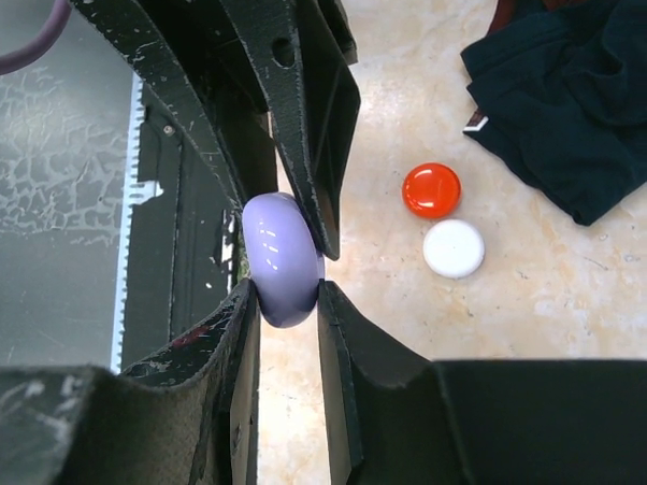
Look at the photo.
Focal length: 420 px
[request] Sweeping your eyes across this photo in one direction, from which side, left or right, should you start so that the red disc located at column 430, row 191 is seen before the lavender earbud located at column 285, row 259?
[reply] Right.
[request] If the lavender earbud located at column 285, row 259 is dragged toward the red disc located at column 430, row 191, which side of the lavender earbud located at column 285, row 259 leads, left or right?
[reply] Right.
